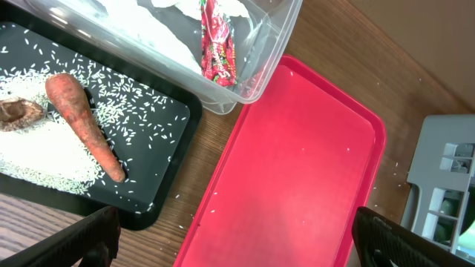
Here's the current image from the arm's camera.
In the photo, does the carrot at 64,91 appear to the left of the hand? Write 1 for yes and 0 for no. 1
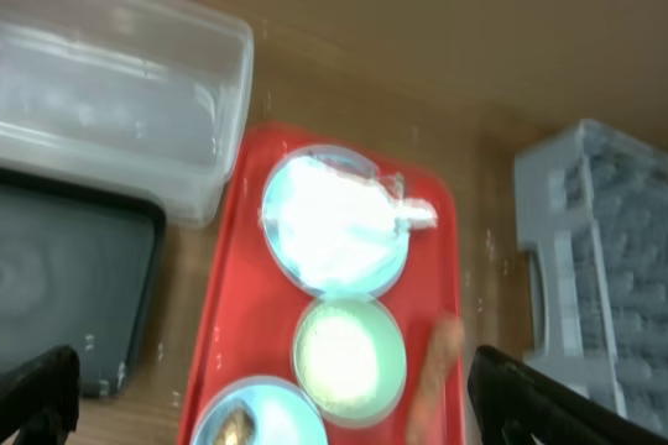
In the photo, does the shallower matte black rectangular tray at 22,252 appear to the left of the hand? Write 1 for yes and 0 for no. 1
